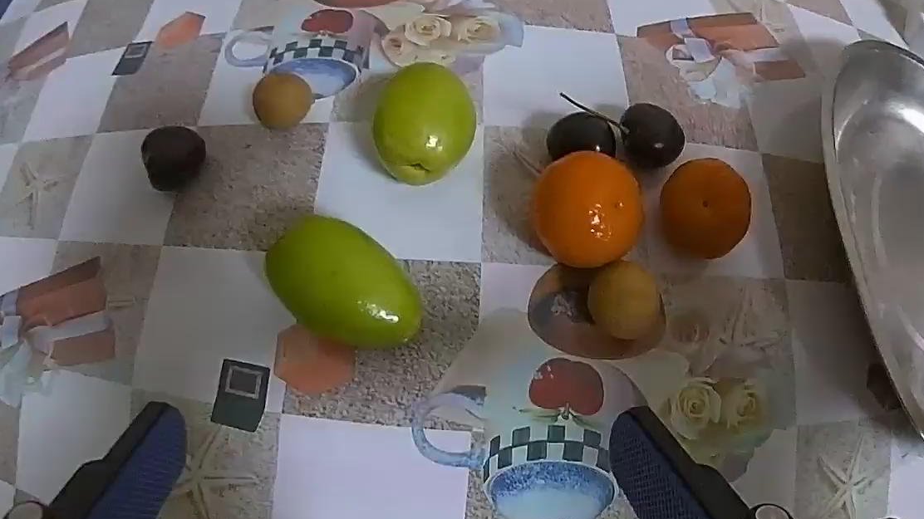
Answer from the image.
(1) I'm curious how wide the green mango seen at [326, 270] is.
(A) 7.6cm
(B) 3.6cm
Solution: (B) 3.6cm
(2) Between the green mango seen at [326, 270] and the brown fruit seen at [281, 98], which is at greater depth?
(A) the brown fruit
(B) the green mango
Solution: (A) the brown fruit
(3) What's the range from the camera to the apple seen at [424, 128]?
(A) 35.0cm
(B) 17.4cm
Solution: (B) 17.4cm
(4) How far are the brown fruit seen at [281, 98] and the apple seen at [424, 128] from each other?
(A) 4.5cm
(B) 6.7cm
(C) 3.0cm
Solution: (B) 6.7cm
